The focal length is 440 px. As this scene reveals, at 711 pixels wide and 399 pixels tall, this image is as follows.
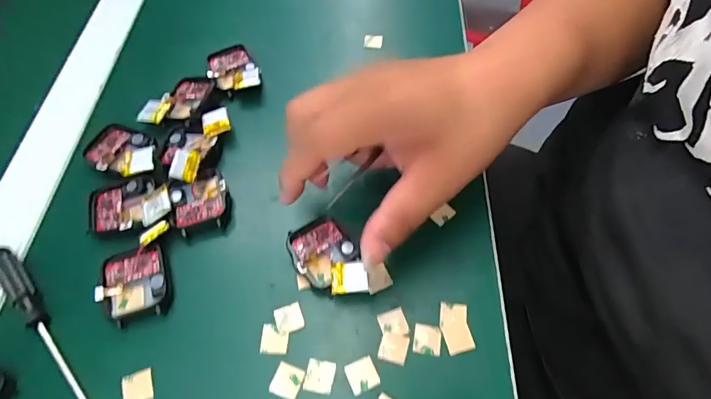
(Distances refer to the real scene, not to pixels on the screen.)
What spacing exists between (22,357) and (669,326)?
359 millimetres

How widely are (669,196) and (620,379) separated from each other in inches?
4.68

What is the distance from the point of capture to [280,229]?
0.983ft

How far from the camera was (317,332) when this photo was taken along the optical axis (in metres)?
0.251

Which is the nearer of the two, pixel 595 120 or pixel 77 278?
pixel 77 278

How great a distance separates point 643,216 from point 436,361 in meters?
0.151

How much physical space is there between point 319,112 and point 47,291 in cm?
19.6

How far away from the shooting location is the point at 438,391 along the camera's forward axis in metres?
0.234

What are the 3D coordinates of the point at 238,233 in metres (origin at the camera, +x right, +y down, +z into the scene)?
(-0.077, 0.022, 0.292)

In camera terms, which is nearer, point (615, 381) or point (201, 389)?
point (201, 389)

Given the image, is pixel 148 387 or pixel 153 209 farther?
pixel 153 209

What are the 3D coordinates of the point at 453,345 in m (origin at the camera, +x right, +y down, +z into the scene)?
(0.055, 0.083, 0.245)

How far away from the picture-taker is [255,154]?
0.329m

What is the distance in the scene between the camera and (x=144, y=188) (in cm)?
30.2

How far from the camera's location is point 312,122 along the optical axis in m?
0.237

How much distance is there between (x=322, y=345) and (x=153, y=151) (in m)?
0.177

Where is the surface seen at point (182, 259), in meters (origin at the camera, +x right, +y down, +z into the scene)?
(-0.108, 0.038, 0.277)

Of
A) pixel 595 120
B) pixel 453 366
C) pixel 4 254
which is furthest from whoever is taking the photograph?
pixel 595 120

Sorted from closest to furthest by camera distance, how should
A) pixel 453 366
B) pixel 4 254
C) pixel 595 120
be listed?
pixel 453 366 < pixel 4 254 < pixel 595 120

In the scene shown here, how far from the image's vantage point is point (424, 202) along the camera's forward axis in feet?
0.762

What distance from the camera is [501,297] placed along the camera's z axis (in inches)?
10.13

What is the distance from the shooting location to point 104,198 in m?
0.296

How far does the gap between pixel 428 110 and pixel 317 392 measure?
161 millimetres
